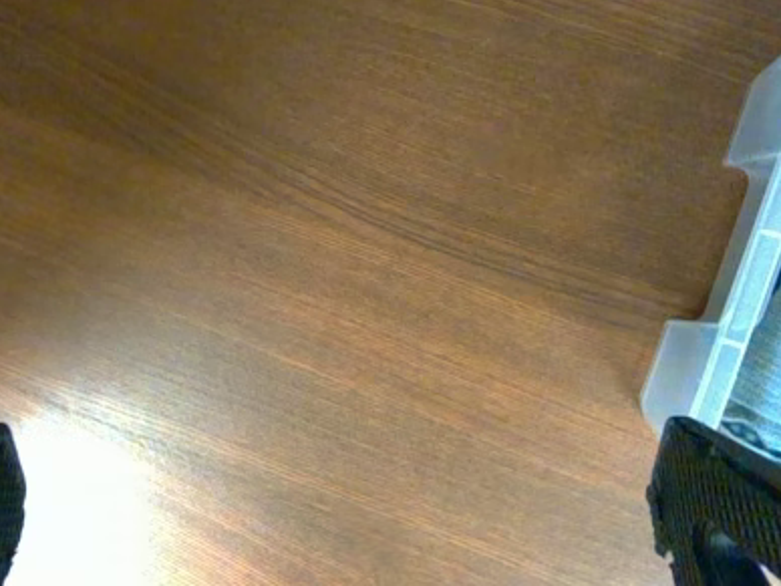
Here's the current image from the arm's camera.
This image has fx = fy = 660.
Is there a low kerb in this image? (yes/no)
no

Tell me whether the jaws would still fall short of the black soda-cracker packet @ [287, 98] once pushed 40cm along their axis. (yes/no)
I don't see any black soda-cracker packet in this image.

